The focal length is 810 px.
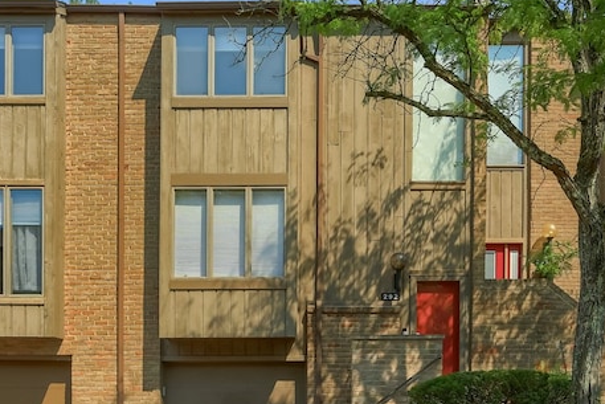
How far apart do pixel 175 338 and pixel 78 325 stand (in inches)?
68.3

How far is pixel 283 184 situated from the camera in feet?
44.2

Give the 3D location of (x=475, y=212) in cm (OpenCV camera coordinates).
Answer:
(296, 18, 1371)

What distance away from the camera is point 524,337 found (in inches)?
527

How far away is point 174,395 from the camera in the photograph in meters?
13.9

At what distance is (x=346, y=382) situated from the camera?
1349cm

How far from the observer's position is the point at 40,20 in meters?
13.7

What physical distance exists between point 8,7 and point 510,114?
8380 millimetres

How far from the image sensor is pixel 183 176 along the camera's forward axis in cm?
1349

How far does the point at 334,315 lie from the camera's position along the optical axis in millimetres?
13546

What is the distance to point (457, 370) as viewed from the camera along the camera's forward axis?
13.7 meters

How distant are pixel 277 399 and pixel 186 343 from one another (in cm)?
184

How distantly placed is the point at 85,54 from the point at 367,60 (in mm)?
4861

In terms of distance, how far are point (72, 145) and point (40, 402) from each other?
4.48m

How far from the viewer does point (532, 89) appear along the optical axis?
1014 centimetres

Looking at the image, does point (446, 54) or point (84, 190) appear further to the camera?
point (84, 190)

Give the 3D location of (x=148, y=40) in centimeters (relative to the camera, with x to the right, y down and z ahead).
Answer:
(-265, -279, 1407)

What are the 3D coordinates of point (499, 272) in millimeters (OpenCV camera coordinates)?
(3855, 1371, 15649)

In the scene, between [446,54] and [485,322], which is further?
[485,322]

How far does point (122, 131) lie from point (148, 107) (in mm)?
611
